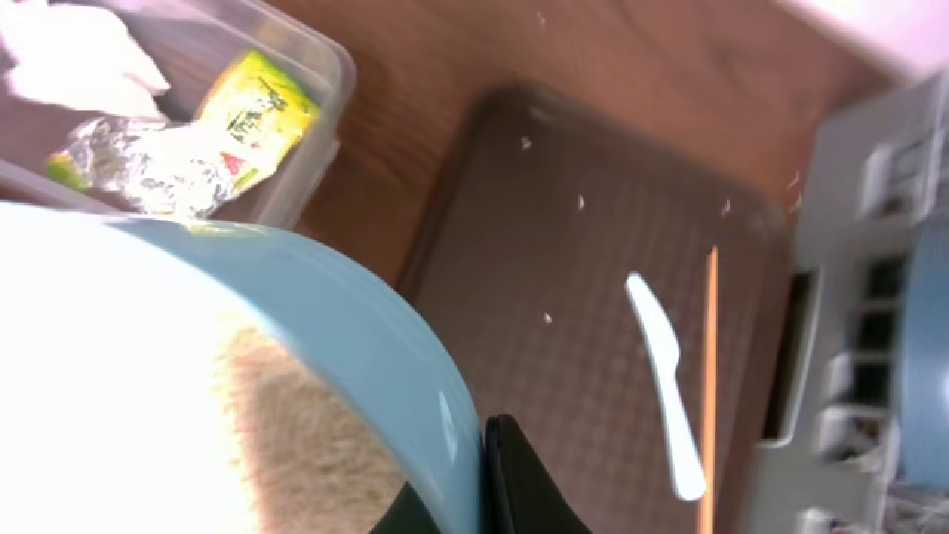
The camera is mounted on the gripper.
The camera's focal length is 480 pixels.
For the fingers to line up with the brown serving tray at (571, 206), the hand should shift seven centimetres to the right.
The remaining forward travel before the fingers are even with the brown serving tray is twenty-nine centimetres.
